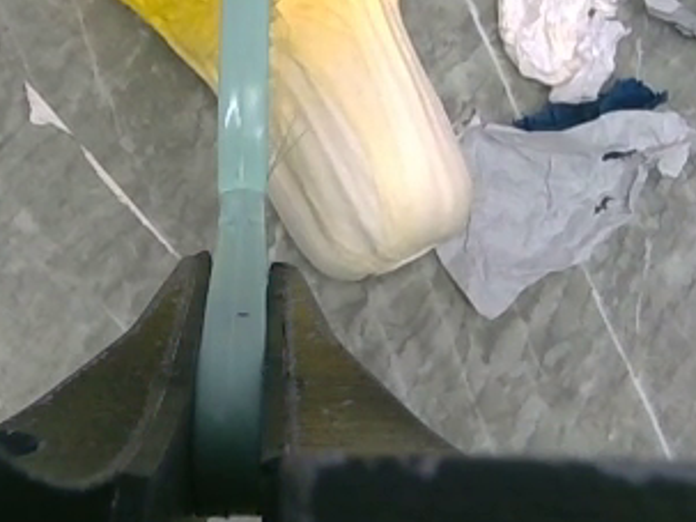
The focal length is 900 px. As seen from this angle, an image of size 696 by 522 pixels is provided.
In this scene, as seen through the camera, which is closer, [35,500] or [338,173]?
[35,500]

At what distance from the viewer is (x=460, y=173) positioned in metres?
0.346

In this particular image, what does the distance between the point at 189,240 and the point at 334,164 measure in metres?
0.081

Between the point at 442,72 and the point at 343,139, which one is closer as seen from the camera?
the point at 343,139

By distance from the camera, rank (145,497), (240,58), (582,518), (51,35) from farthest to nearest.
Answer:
(51,35)
(240,58)
(145,497)
(582,518)

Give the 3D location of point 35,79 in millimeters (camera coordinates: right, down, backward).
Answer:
(-134, -78, -372)

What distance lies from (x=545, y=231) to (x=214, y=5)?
0.191 m

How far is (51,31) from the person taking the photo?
378 millimetres

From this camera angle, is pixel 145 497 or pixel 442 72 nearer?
pixel 145 497

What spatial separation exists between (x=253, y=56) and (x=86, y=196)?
0.228m

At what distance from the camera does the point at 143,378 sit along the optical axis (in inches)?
3.63

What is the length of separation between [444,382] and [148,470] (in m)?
0.339

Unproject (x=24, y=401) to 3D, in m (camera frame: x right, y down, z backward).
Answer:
(-0.126, 0.054, -0.347)

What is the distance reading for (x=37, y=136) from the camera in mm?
367

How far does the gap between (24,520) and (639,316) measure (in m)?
0.417

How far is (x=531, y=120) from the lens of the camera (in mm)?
433

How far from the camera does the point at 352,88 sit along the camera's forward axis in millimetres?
330

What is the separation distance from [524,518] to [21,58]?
0.380m

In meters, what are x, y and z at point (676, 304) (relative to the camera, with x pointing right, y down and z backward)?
(0.154, 0.019, -0.437)

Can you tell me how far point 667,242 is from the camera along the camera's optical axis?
0.443 m

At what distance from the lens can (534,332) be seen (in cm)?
41.3

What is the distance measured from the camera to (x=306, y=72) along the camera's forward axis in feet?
1.080

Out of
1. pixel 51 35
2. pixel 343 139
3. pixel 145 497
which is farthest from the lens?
pixel 51 35
